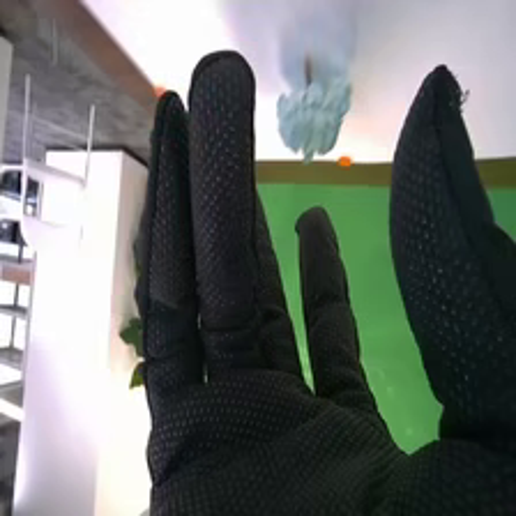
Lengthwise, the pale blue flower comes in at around 1.5 inches.
